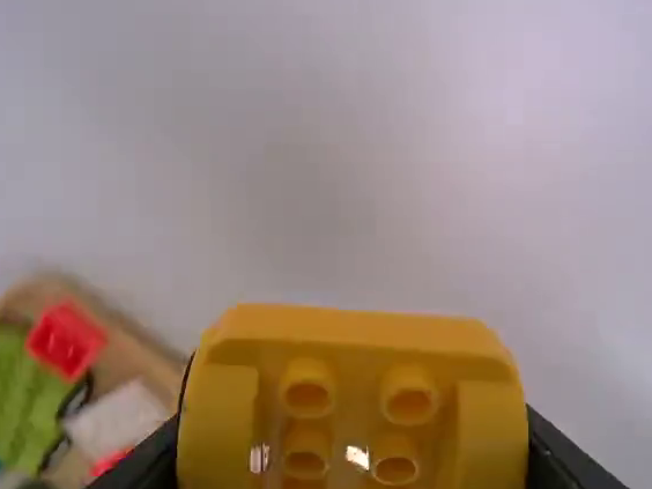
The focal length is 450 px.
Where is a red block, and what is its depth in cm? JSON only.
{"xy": [67, 339], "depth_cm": 24.0}
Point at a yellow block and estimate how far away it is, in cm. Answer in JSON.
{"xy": [350, 441], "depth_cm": 7.4}
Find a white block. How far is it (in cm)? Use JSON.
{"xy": [120, 421], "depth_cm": 26.8}
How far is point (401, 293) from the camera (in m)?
0.229
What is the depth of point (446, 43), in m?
0.183
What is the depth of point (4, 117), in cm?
22.1
